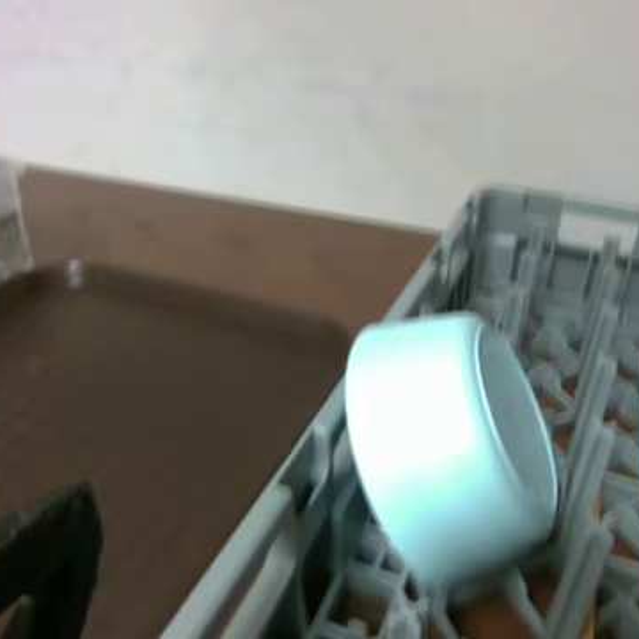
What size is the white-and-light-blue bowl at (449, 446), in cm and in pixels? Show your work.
Physical size ≈ 10.8 cm
Opposite edges: (404, 320), (495, 572)
Apparent size = √((495 − 404)² + (572 − 320)²) = 268 px
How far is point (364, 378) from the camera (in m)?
0.225
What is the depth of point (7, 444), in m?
0.333
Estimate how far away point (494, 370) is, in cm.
24.2
